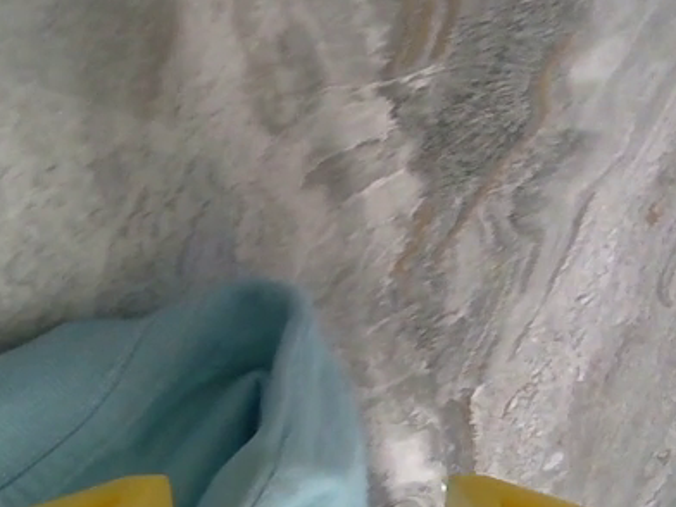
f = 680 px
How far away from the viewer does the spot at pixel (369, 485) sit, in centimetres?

The depth is 21.8 centimetres.

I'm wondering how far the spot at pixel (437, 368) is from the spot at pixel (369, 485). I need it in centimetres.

It comes to 5.1 centimetres.

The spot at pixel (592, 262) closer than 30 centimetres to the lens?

Yes

